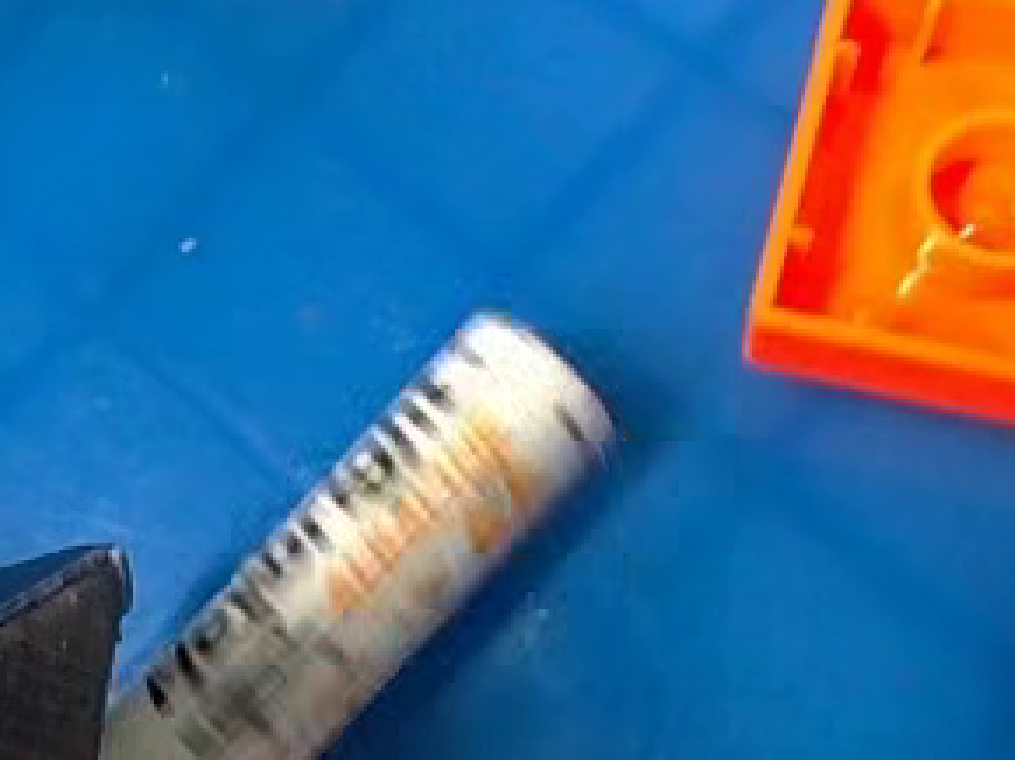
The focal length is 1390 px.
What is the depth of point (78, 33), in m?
0.143
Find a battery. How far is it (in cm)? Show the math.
Pixel: (355, 593)
Opposite edges: (273, 531), (408, 658)
Apparent span = √((408 − 273)² + (658 − 531)²) = 185 px
Physical span ≈ 1.5 cm
Depth = focal length × physical span / apparent span = 1390 × 1.5 / 185 = 11.3 cm
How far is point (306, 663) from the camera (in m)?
0.107
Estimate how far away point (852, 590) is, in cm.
11.5
